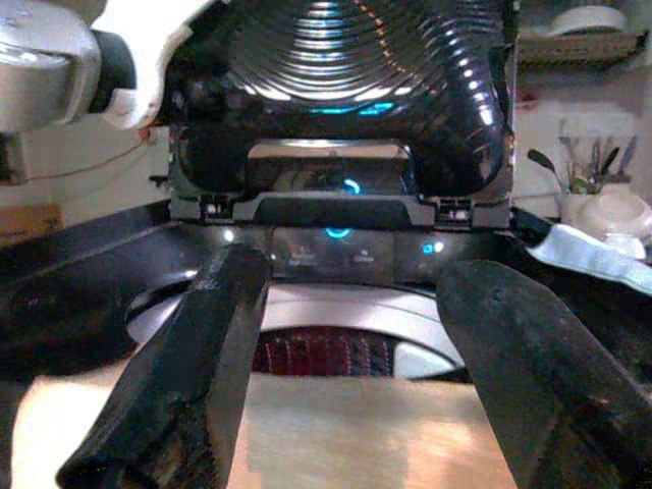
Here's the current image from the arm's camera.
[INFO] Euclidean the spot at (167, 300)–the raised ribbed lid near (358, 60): 371 mm.
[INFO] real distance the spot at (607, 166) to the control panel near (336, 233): 1109 mm.
